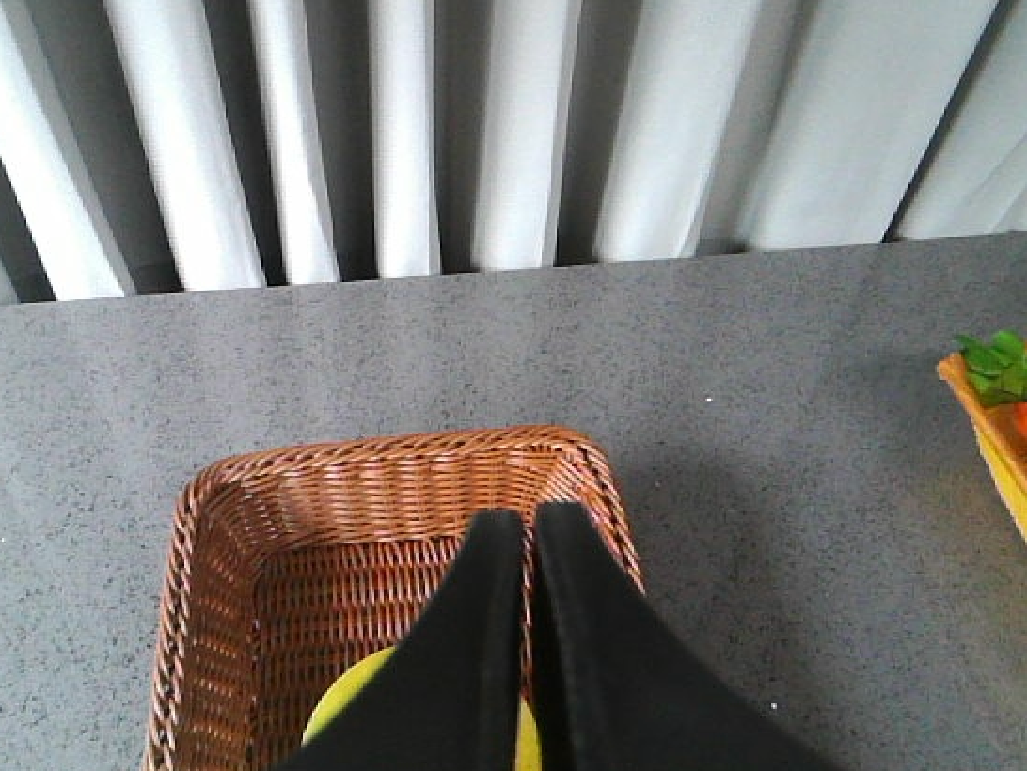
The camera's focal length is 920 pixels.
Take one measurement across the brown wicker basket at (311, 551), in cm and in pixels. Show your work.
True size ≈ 25.2 cm
Edges: (157, 665), (586, 439)
Apparent size = √((586 − 157)² + (665 − 439)²) = 485 px
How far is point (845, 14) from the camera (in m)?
0.634
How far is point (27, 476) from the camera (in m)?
0.580
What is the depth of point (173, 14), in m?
0.552
